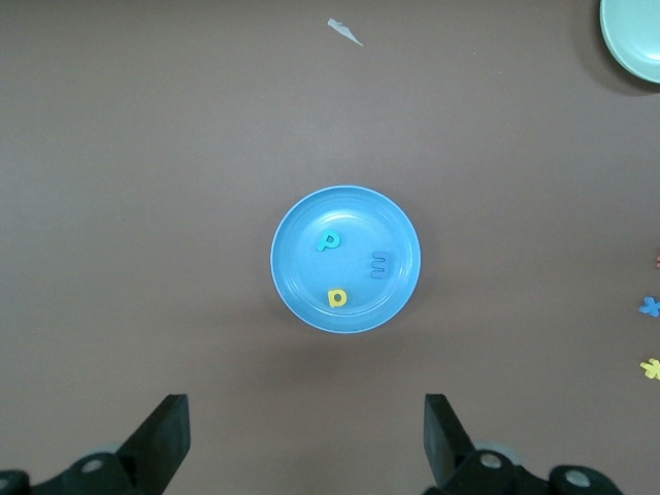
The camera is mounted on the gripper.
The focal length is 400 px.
Operator: I'm teleoperating. How do I nudge the gripper in its own frame to get to the blue plate at (344,253)?
Robot: That's 2.6 centimetres right, 2.7 centimetres up and 38.6 centimetres forward.
